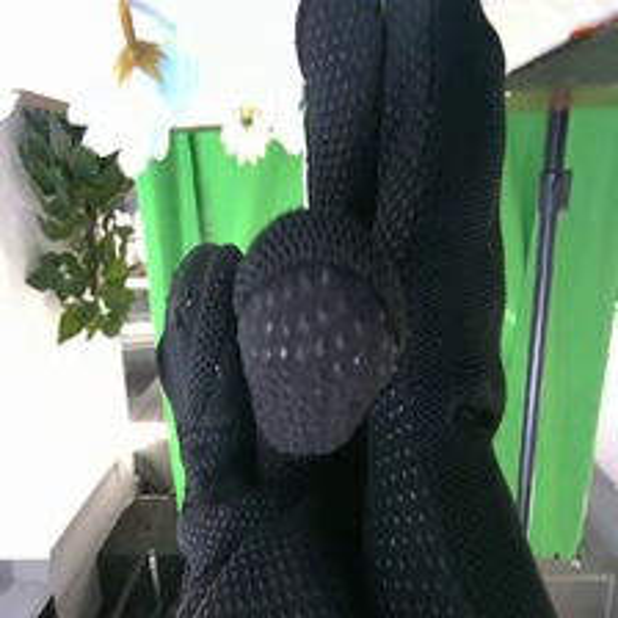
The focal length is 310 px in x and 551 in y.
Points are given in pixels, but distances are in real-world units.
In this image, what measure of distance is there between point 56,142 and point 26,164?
13.9cm

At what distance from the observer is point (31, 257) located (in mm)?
1571

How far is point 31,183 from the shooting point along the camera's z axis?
1517 mm

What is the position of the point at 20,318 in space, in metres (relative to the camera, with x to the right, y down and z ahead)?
(-1.472, 0.034, 1.562)

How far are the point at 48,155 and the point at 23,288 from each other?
1.298ft

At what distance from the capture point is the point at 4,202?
1.418 meters

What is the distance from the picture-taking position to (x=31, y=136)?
148.2cm

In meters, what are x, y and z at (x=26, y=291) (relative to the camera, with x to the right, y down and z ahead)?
(-1.450, -0.044, 1.568)

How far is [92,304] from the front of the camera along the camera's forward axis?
5.959ft

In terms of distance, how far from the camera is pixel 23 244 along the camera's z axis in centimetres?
152.5

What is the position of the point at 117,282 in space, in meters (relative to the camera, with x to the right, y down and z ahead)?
(-1.154, -0.079, 1.835)

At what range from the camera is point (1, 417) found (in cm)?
156.8

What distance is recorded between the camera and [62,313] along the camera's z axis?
1.760 m

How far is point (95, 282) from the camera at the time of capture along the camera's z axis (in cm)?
179.2
